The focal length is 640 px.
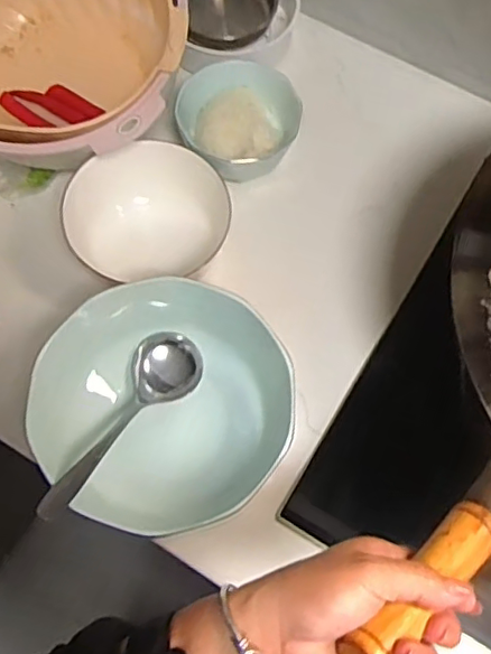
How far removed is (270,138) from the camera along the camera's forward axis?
0.670m

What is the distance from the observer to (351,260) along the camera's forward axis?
2.175 feet

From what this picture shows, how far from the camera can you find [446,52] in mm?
727

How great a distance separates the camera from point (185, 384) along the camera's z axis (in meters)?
0.571

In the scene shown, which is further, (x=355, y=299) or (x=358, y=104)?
(x=358, y=104)

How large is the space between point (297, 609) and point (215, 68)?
1.742 feet

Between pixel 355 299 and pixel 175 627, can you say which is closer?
pixel 175 627

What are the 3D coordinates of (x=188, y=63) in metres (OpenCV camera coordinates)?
(-0.062, -0.291, 0.701)

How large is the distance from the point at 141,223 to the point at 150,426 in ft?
0.677

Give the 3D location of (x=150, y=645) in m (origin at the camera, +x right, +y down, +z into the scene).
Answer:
(-0.048, 0.162, 0.325)

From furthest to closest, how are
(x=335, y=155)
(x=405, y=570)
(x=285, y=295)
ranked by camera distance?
(x=335, y=155), (x=285, y=295), (x=405, y=570)

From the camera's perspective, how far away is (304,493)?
56.2cm

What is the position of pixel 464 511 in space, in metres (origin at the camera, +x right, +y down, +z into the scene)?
(0.129, 0.109, 0.377)

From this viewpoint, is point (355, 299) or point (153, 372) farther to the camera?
point (355, 299)

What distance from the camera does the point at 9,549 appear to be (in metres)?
1.170

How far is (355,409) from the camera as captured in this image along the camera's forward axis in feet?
1.896

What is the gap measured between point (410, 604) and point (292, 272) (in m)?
0.378

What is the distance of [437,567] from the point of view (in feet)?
1.153

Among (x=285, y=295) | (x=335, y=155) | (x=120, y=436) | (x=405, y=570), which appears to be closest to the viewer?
(x=405, y=570)

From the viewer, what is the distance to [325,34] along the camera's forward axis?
0.762m

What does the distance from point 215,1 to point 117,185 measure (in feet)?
1.003

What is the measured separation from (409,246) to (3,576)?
95.1 cm

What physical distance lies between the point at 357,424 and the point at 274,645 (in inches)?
10.70
